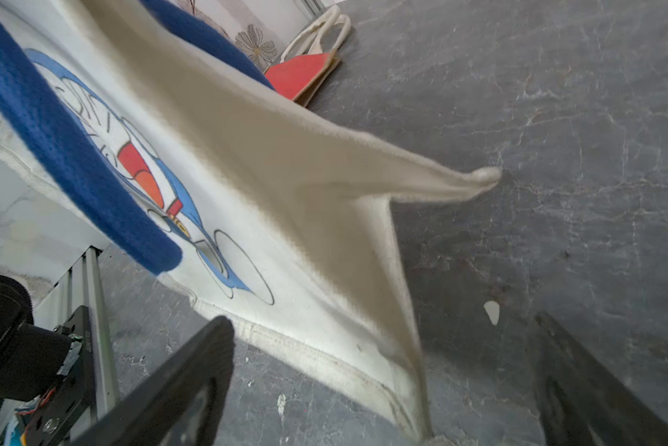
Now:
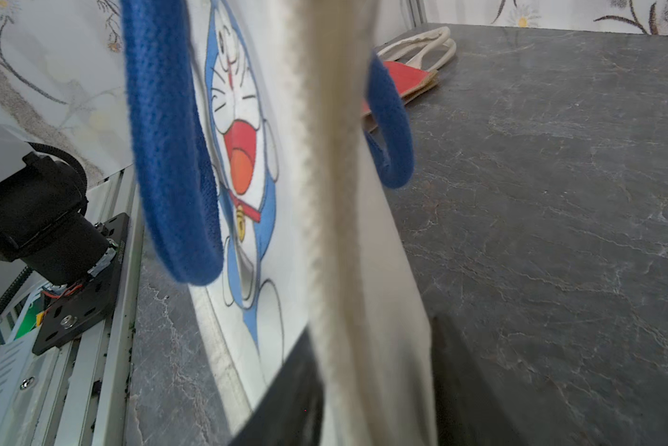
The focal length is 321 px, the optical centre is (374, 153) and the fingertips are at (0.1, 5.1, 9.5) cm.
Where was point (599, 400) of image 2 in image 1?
[498, 256]
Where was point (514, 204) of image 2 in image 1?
[417, 135]
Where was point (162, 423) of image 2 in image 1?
out of view
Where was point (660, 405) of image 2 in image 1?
[539, 238]
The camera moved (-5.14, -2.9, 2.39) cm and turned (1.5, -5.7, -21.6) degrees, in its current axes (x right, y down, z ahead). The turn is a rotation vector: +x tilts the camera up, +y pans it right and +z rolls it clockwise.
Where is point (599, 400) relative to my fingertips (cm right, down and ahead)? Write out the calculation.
Same point in image 1: (498, 256)
Lens distortion: small
Without the rotation = (498, 256) rotated by (-1.5, 5.7, 21.6) degrees = (485, 316)
Parallax in x = 485 − 599 = -114 px
Pixels from centre = 485 − 374 = 111 px
Depth = (focal length × move right − pixels from centre × move ahead) ÷ parallax = (321 × (-5.14) − 111 × 2.39) ÷ (-114) = (-1649.94 − 265.29) ÷ (-114) = -1915.23 ÷ (-114) = 16.8 cm
Right of the camera ≈ 11.8 cm
Down from the camera ≈ 12.1 cm
Offset = (right, down, depth) − fingertips = (11.8, 12.1, 16.8) − (0.1, 5.1, 9.5) = (11.7, 7.0, 7.3) cm
Would closing now pinch that exact spot? no
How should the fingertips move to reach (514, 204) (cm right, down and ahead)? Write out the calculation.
Same point in image 1: (417, 135)
Lens distortion: small
Without the rotation = (417, 135) rotated by (-1.5, 5.7, 21.6) degrees = (451, 166)
Parallax in x = 451 − 514 = -63 px
Pixels from centre = 451 − 374 = 77 px
Depth = (focal length × move right − pixels from centre × move ahead) ÷ parallax = (321 × (-5.14) − 77 × 2.39) ÷ (-63) = (-1649.94 − 184.03) ÷ (-63) = -1833.97 ÷ (-63) = 29.1 cm
Right of the camera ≈ 12.6 cm
Down from the camera ≈ 4.3 cm
Offset = (right, down, depth) − fingertips = (12.6, 4.3, 29.1) − (0.1, 5.1, 9.5) = (12.5, -0.8, 19.6) cm
Would closing now pinch that exact spot? no
